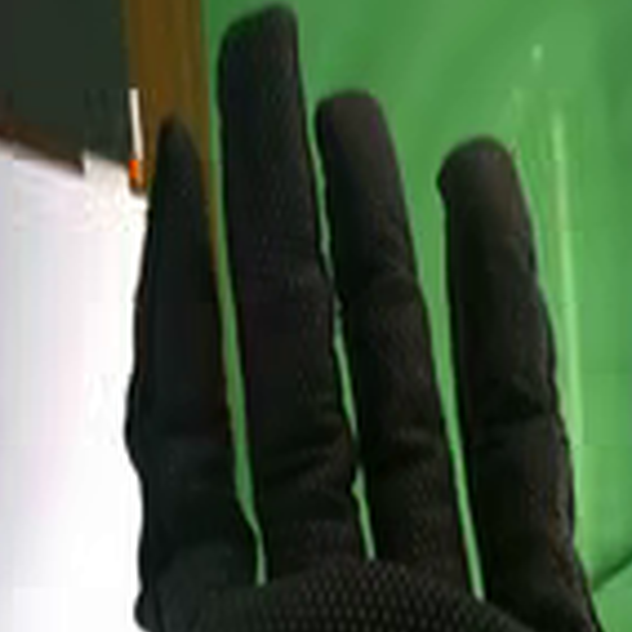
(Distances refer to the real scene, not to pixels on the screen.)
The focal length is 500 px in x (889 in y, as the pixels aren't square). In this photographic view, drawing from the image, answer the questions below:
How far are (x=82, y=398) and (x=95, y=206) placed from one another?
63 millimetres

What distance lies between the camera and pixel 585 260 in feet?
3.92

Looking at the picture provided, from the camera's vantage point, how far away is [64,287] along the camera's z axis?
0.884 feet

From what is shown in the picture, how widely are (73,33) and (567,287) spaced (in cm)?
118.4

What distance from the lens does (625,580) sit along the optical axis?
1161 mm

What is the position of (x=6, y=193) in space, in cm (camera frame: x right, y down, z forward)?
(-13.6, -3.0, 24.1)

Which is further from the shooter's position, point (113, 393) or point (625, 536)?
point (625, 536)

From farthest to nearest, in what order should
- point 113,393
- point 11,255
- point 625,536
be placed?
point 625,536
point 113,393
point 11,255

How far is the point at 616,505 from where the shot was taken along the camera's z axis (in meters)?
1.17

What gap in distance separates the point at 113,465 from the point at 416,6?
1.12 m

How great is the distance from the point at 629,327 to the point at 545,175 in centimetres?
30.0

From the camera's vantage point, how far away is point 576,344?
1.20 meters

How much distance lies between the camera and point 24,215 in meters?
0.25

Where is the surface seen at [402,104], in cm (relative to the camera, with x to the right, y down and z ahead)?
(21.9, -29.6, 125.6)

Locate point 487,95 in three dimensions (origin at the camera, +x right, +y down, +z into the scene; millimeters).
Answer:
(429, -309, 1233)

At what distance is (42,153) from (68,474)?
0.09 meters

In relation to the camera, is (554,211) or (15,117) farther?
(554,211)

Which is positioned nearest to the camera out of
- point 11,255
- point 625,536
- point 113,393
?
point 11,255

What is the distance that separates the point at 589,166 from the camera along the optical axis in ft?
3.94

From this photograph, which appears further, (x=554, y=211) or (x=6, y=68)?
(x=554, y=211)

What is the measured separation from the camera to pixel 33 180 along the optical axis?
0.843ft

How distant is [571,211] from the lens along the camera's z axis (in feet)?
3.95

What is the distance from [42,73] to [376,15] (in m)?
1.09
